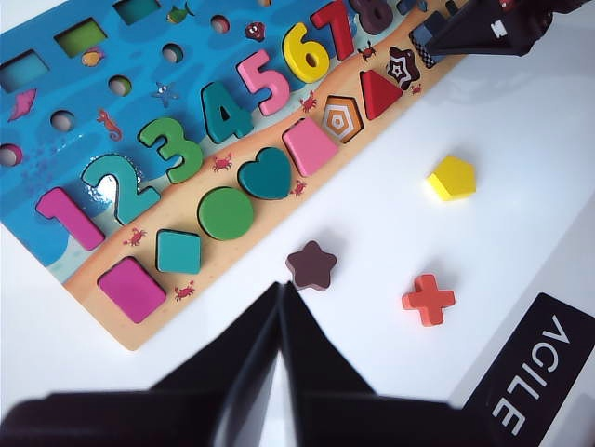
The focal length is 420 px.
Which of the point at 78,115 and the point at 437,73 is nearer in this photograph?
the point at 78,115

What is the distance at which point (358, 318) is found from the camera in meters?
0.280

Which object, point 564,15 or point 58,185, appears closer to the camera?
point 58,185

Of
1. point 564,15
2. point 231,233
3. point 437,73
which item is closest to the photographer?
point 231,233

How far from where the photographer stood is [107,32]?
0.800 ft

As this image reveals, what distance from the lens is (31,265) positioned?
24.6cm

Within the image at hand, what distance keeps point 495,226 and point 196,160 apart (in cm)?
22.8

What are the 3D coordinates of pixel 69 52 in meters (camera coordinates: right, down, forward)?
(-0.131, -0.095, 0.235)

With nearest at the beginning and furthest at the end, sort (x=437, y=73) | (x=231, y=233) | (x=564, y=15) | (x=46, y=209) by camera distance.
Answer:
(x=46, y=209) → (x=231, y=233) → (x=437, y=73) → (x=564, y=15)

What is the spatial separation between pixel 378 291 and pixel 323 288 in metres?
0.043

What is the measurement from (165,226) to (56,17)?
0.129 metres

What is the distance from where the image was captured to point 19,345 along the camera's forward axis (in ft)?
0.763

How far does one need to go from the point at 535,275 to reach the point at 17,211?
342mm

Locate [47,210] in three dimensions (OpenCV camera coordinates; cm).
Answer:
(-13.7, -0.7, 22.5)

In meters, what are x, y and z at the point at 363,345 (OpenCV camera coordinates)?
(0.038, 0.079, 0.275)

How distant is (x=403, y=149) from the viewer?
1.087 feet

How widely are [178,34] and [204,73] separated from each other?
0.086ft

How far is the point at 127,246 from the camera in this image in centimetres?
24.5

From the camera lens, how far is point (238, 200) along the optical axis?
0.267 meters

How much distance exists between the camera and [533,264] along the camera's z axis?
0.324m

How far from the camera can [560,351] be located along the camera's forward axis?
0.304 meters

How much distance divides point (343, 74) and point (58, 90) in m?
0.185

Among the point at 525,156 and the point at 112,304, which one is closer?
the point at 112,304
